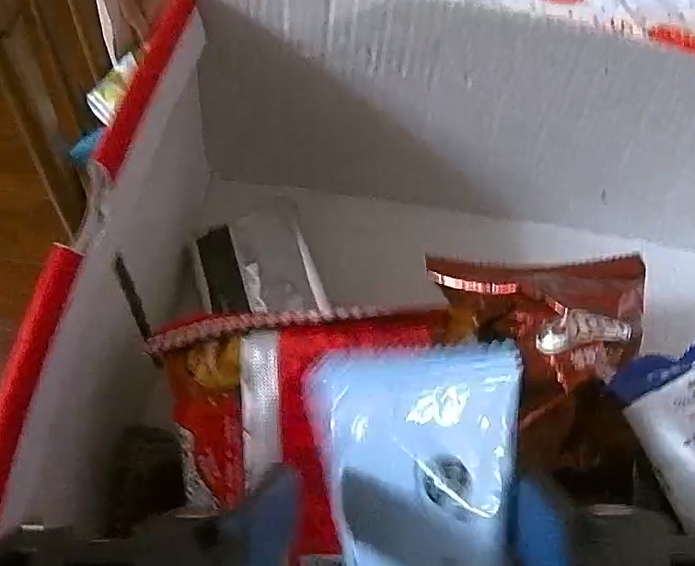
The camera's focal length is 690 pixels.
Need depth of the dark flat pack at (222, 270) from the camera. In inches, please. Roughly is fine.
Estimated at 10 in.
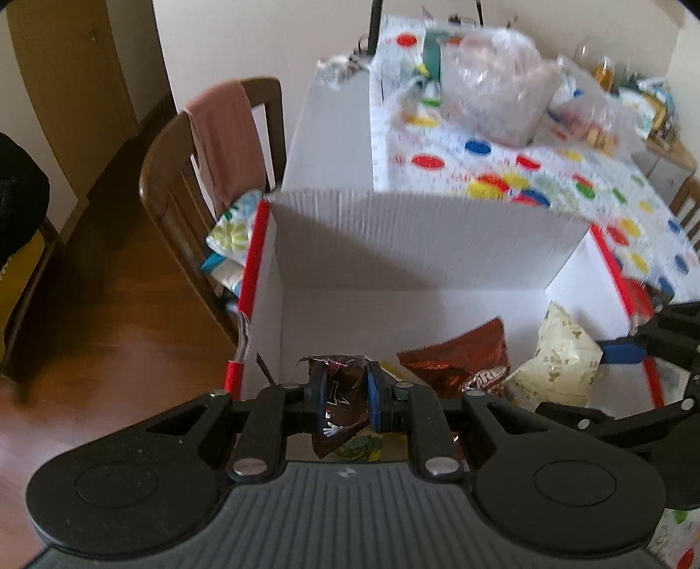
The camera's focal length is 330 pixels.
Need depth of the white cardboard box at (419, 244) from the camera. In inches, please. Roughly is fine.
Estimated at 10 in.
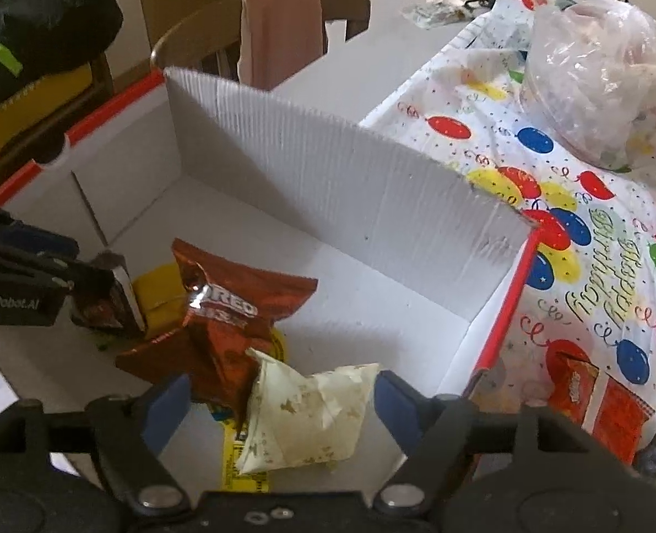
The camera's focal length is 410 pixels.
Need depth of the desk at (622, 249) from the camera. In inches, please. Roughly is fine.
Estimated at 13 in.
